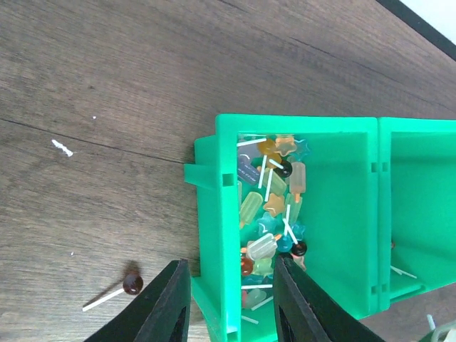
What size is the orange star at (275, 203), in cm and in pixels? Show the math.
True size ≈ 1.8 cm
Endpoints: (270, 214), (280, 196)
Size in pixels = √((280 − 270)² + (214 − 196)²) = 21 px
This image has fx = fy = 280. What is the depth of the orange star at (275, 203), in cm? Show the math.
Depth = focal length × true size ÷ size in pixels = 280 × 1.8 ÷ 21 = 24.0 cm
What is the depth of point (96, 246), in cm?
19.7
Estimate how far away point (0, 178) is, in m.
0.17
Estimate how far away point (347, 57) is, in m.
0.28
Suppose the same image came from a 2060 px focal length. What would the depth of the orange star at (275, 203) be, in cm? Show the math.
Depth = focal length × true size ÷ size in pixels = 2060 × 1.8 ÷ 21 = 176.6 cm
